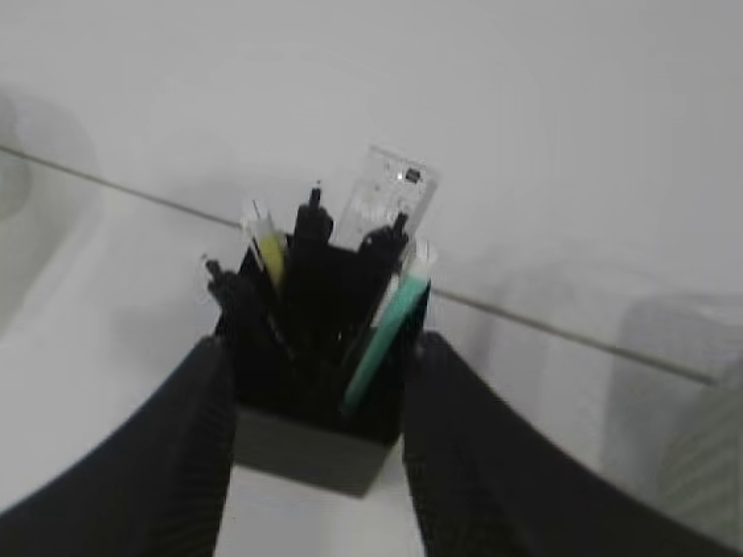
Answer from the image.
* **the green-tipped pen located at (x=378, y=336) forward offset from the jaw tips along the gripper's axis:** 11.9 cm
* **approach-axis distance from the jaw tips to the ruler located at (x=390, y=195):** 12.7 cm
* **sideways alignment to the ruler located at (x=390, y=195):** 3.1 cm to the right
* **the green-tipped pen located at (x=378, y=336) sideways correction:** 2.7 cm to the right
